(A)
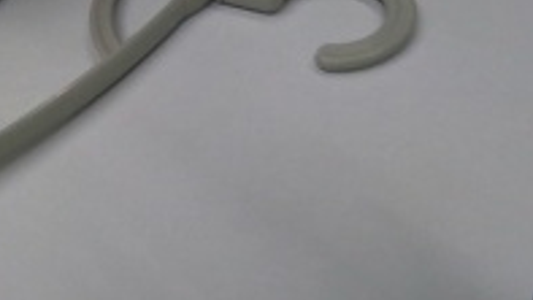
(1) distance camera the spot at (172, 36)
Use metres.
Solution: 0.248 m.
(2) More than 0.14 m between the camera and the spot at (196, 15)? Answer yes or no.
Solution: Yes.
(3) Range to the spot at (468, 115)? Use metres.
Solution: 0.215 m.
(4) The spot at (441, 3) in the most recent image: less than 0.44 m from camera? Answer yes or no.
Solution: Yes.
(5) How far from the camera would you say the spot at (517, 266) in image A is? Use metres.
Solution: 0.174 m.
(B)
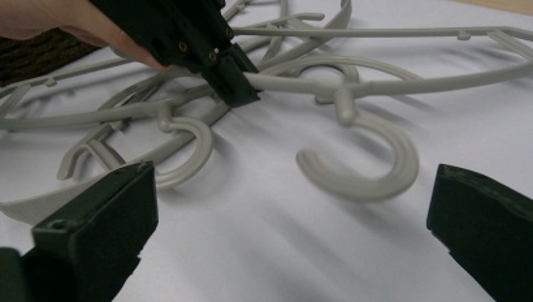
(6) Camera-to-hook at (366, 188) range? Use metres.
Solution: 0.184 m.
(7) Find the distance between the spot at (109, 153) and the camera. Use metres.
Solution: 0.219 m.
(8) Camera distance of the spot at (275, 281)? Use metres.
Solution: 0.155 m.
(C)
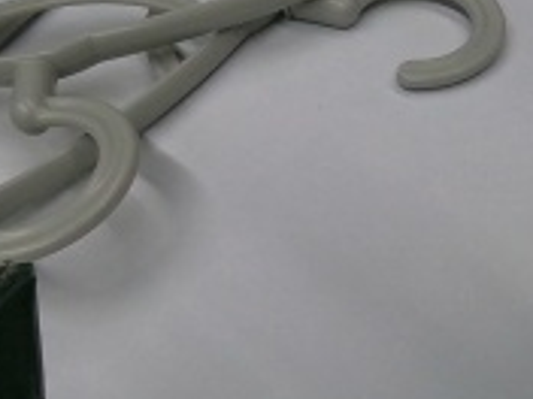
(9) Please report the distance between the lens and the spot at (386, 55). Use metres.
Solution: 0.244 m.
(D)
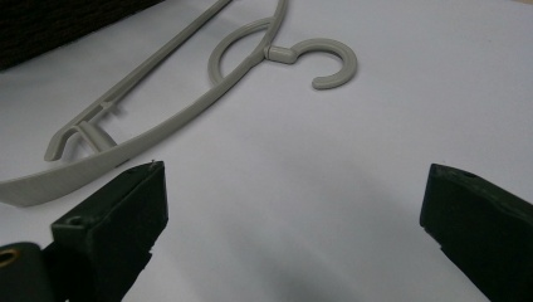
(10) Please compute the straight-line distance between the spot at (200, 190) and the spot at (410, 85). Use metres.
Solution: 0.185 m.
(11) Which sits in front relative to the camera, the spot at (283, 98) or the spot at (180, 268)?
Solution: The spot at (180, 268).
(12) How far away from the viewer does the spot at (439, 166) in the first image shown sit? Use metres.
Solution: 0.199 m.
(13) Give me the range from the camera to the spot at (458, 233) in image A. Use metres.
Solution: 0.182 m.
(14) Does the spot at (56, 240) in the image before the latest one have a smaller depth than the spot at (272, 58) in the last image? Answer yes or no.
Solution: Yes.
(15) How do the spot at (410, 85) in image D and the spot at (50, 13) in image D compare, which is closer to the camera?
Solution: The spot at (410, 85) in image D.
